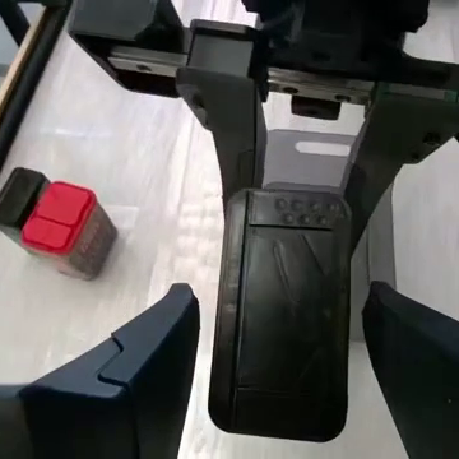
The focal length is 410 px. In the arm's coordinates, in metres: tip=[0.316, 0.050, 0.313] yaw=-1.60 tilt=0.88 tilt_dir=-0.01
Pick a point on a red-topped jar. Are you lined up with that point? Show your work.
Red-topped jar: at (60, 230)
Spot straight below the gripper: (280, 305)
Gap right in the image ≈ -0.172 m
Gap up in the image ≈ 0.143 m
Image right, in the arm's axes = (cos(yaw), sin(yaw)) = (cos(-1.60), sin(-1.60)) = (-0.029, -1.000)
Image up, in the arm's axes = (-sin(yaw), cos(yaw)) = (1.000, -0.029)
Move = gap right * image right + gap up * image up = -0.172 * (-0.029, -1.000) + 0.143 * (1.000, -0.029) = (0.148, 0.168) m
New position = tip + move = (0.316, 0.050) + (0.148, 0.168) = (0.464, 0.218) m
Distance to move = sqrt(0.148^2 + 0.168^2) = 0.224 m
Lined up (within 0.02 m)? 0.224 >= 0.02, so no
